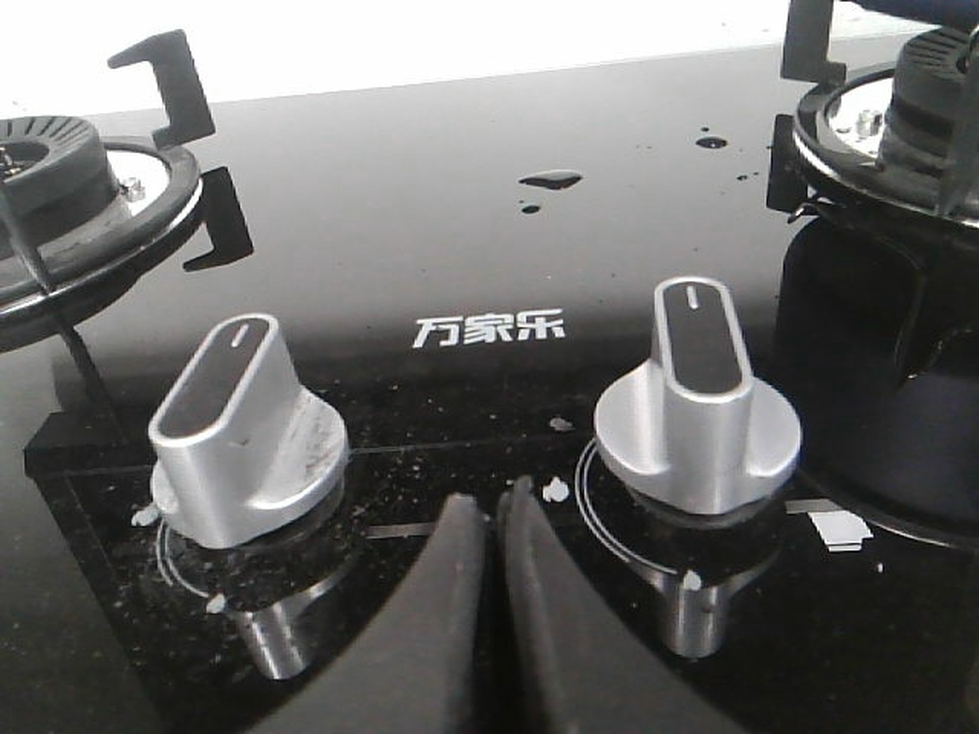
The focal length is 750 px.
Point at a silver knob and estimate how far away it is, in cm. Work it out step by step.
Position in the image: (250, 447)
Endpoints: (188, 365), (286, 521)
Apparent span = sqrt((286 - 188)^2 + (521 - 365)^2) = 184 px
Actual span: about 3.8 cm
Distance from the camera = focal length * actual span / apparent span = 750 * 3.8 / 184 = 15.5 cm
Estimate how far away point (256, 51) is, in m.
0.554
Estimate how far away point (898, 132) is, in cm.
28.3
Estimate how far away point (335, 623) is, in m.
0.147
